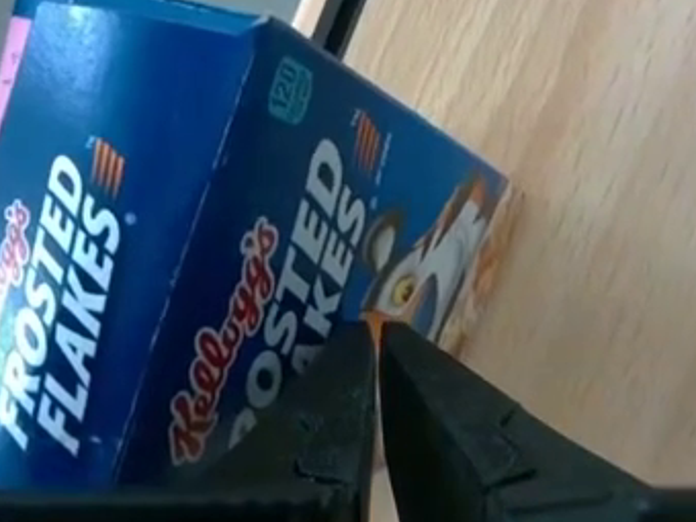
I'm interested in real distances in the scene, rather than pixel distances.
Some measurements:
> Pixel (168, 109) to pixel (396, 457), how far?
5.4 centimetres
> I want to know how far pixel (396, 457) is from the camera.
9.0 centimetres
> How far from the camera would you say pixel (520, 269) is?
17.3 centimetres
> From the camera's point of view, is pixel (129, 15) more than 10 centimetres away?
Nope
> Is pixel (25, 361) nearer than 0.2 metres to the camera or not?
Yep
